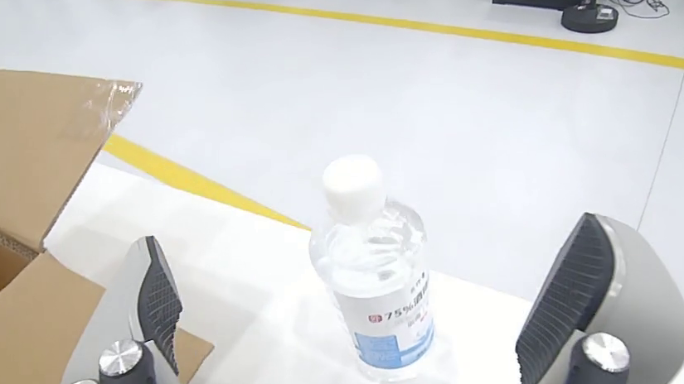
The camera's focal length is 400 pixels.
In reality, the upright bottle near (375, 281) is six centimetres wide.
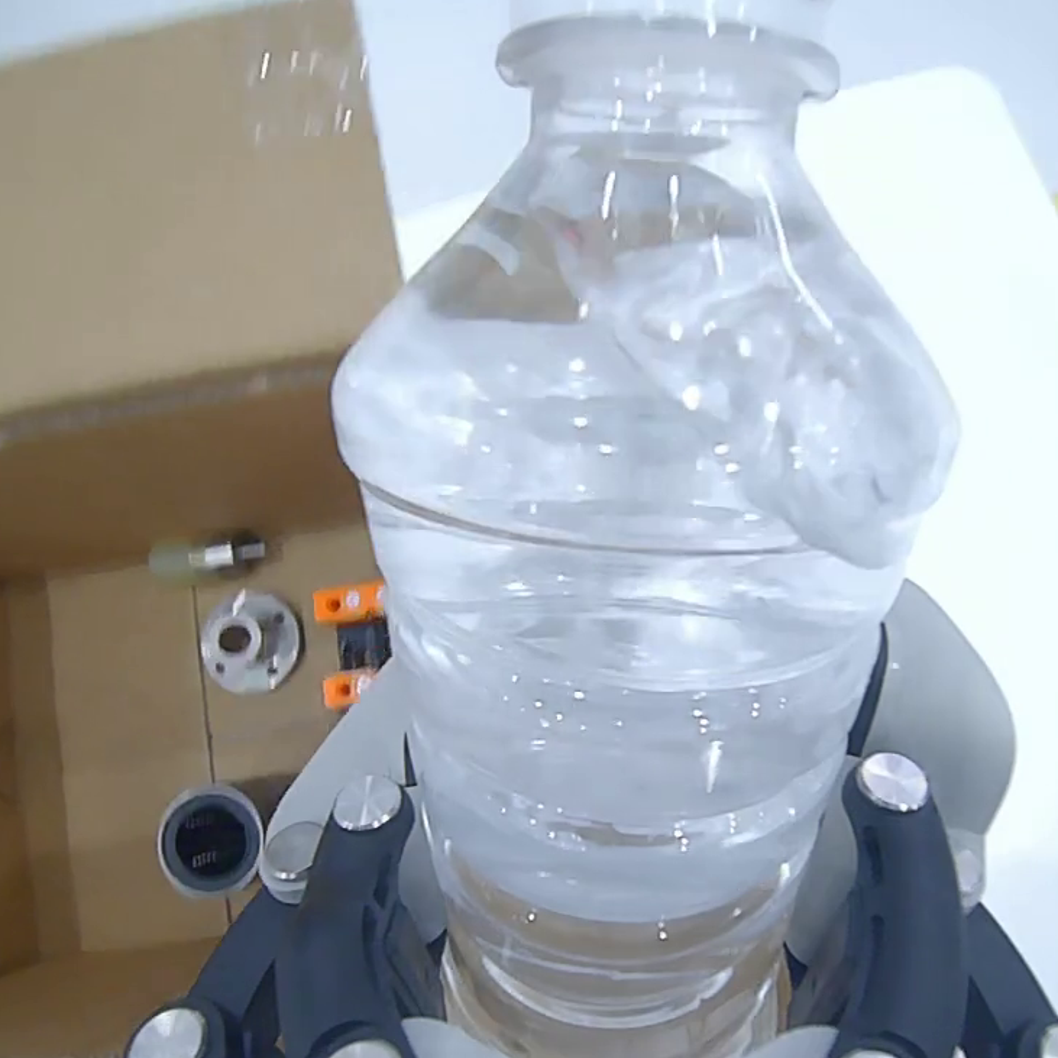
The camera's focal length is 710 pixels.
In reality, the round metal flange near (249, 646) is six centimetres wide.
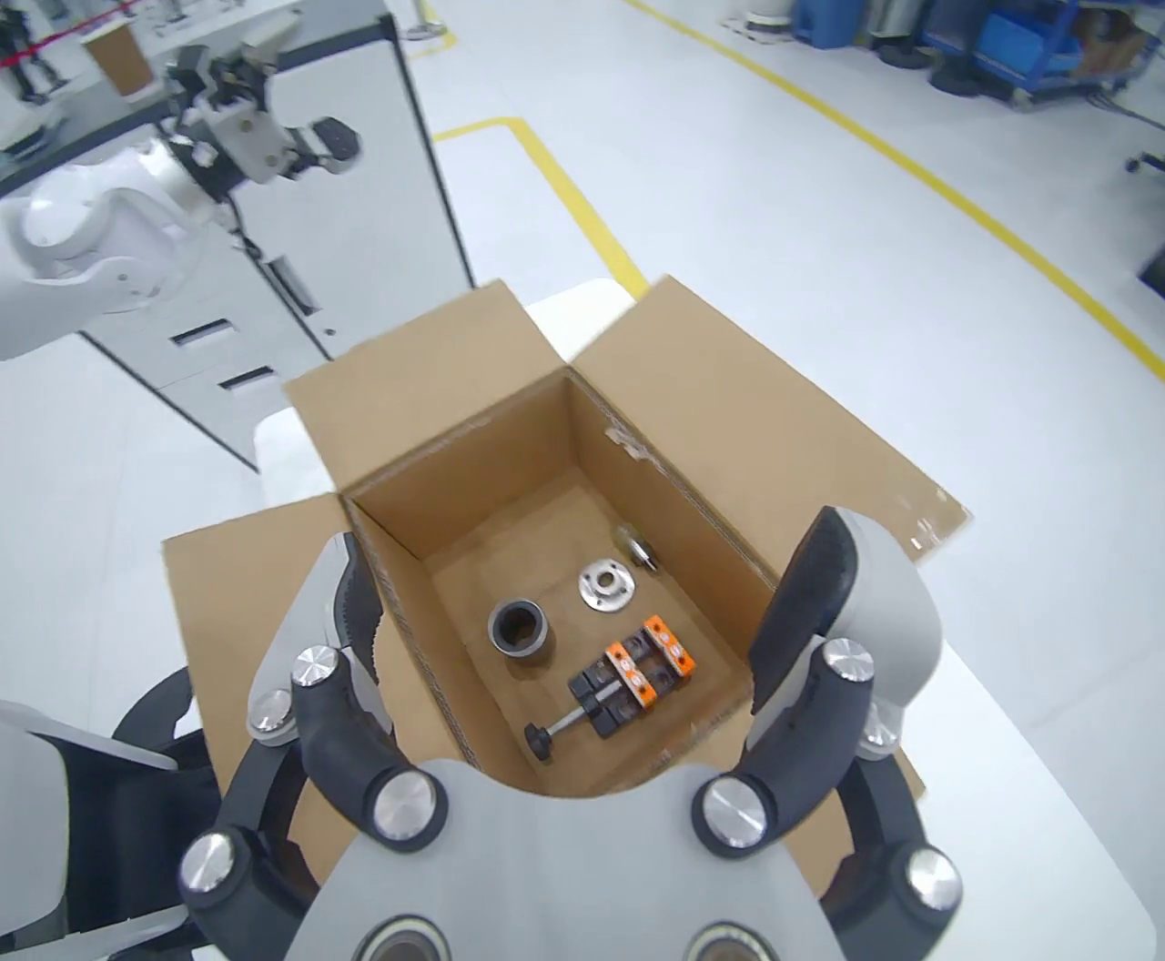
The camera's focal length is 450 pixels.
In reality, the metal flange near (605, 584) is six centimetres wide.
